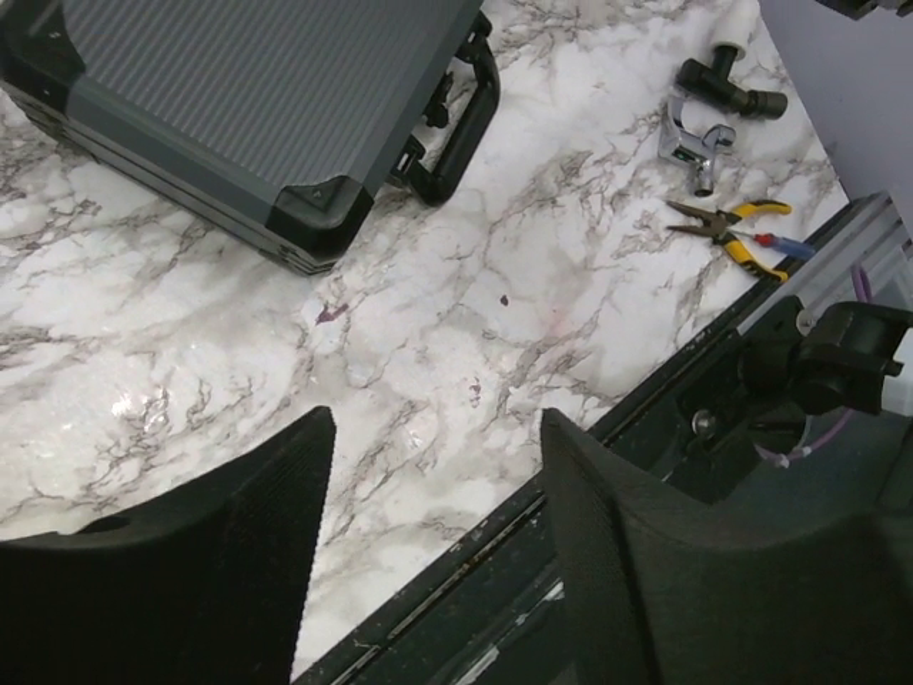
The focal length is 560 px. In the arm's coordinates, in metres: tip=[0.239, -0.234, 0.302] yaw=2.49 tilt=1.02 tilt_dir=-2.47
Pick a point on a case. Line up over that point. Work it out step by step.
Case: pixel (267, 114)
Spot straight below the gripper: (307, 408)
Error right in the picture ≈ -0.039 m
Error up in the picture ≈ 0.170 m
Picture right, in the arm's axes = (cos(yaw), sin(yaw)) = (cos(2.49), sin(2.49)) = (-0.795, 0.606)
Picture up, in the arm's axes = (-sin(yaw), cos(yaw)) = (-0.606, -0.795)
Move = error right · picture right + error up · picture up = -0.039 · (-0.795, 0.606) + 0.170 · (-0.606, -0.795) = (-0.072, -0.159) m
New position = tip + move = (0.239, -0.234) + (-0.072, -0.159) = (0.167, -0.393) m
Length of the move = √((-0.072)² + (-0.159)²) = 0.175 m
Lined up already (within 0.02 m)? 0.175 ≥ 0.02, so no
